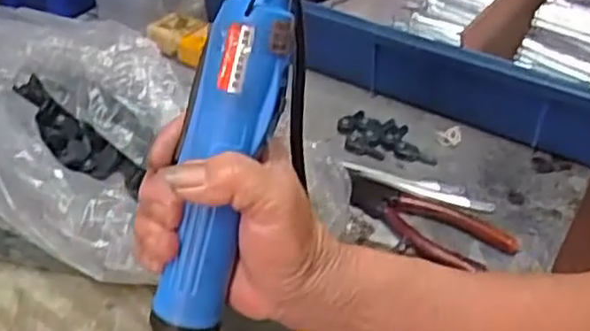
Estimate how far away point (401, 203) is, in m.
0.503
